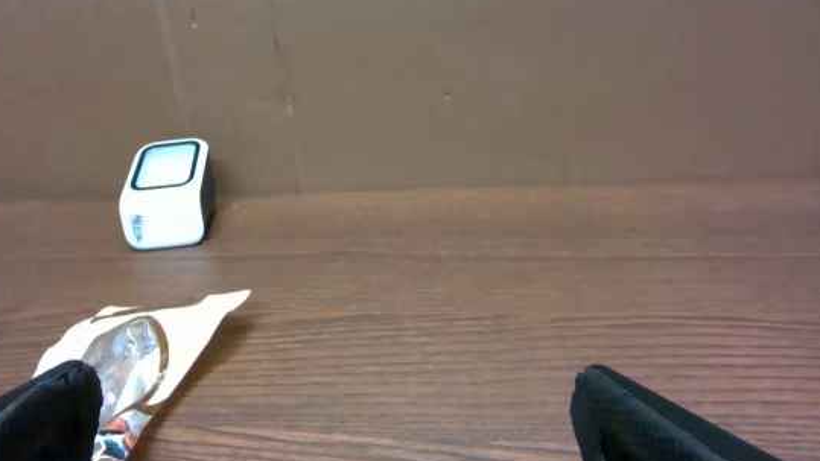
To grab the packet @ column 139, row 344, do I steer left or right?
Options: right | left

left

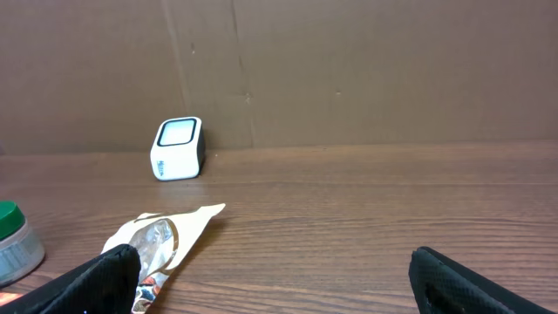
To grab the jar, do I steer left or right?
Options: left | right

left

